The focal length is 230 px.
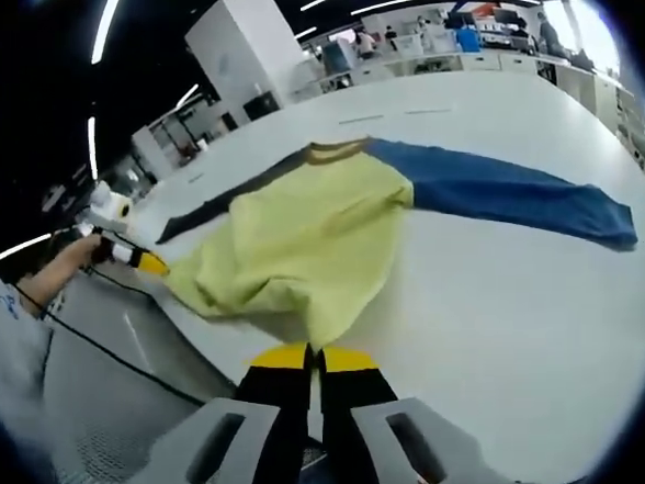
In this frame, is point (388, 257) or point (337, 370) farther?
point (388, 257)

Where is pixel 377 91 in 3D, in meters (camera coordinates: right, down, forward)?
(0.204, -0.538, 0.691)

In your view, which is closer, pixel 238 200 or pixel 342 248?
pixel 342 248

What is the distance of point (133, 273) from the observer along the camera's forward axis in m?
0.466

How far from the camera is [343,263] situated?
0.208 metres

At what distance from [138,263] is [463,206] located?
17.16 inches

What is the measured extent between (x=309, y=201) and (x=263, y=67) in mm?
2902

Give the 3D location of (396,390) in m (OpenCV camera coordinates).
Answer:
(0.049, 0.096, 0.123)

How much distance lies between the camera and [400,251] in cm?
20.1

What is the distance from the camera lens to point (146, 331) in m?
0.274

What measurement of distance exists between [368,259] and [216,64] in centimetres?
360.5

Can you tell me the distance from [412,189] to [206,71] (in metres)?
3.779

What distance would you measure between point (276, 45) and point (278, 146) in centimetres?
292.7

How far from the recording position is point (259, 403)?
0.062 metres

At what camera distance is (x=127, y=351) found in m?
0.257

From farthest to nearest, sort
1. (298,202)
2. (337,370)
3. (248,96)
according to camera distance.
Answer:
(248,96)
(298,202)
(337,370)

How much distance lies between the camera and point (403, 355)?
13.9 centimetres

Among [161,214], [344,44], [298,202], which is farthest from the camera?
[344,44]

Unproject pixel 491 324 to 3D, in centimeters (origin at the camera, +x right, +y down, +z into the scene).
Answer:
(11.8, 5.6, 12.2)

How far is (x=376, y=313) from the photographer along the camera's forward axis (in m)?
0.169

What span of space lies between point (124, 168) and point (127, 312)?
6799 mm

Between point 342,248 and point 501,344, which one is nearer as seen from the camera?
point 501,344

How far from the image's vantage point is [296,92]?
8.697ft
